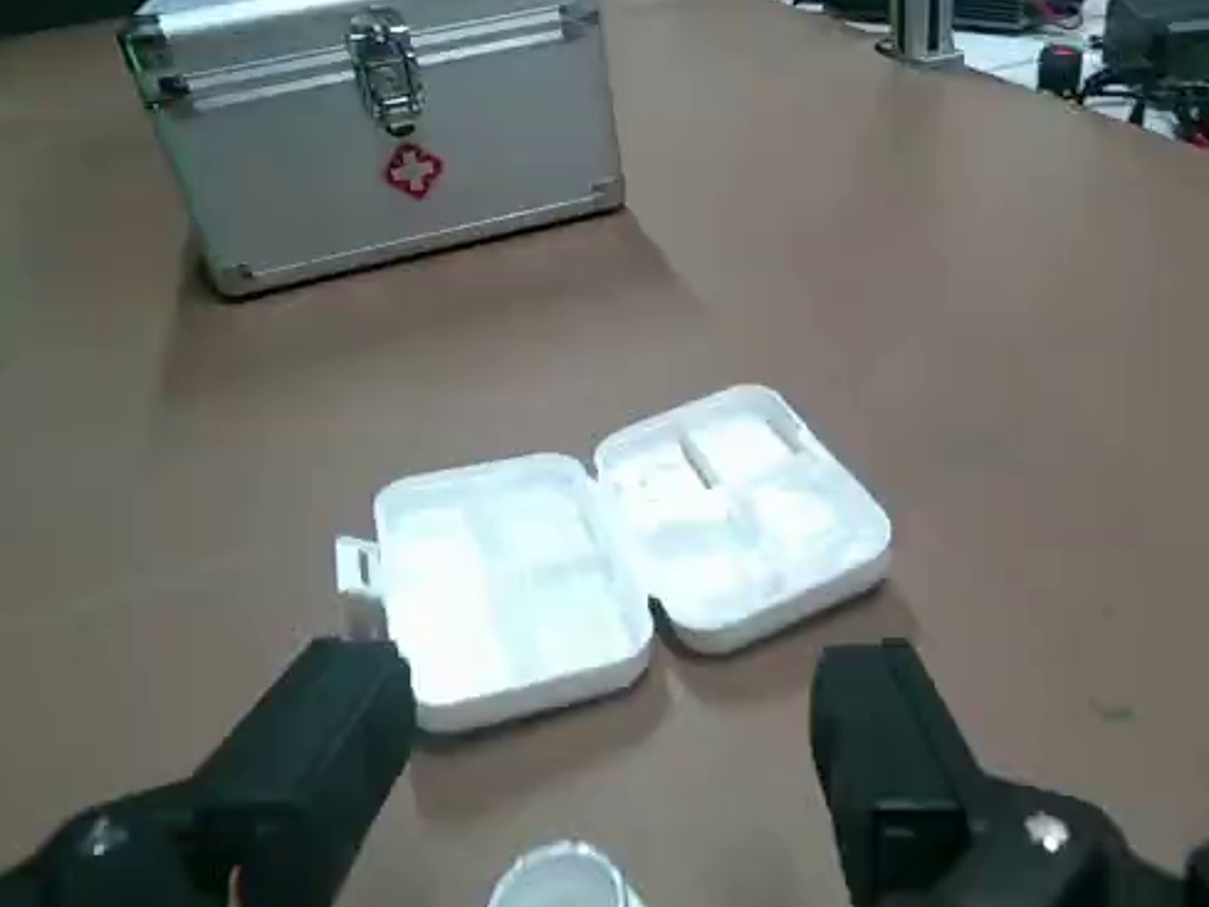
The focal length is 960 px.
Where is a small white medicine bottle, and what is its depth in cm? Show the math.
Pixel: (557, 900)
Edge pixels: (493, 892), (634, 892)
Size in pixels = 634 - 493 = 141 px
Real size: about 2.7 cm
Depth = focal length * real size / size in pixels = 960 * 2.7 / 141 = 18.4 cm
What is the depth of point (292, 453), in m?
0.41
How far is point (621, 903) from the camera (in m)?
0.17
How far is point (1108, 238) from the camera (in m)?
0.50
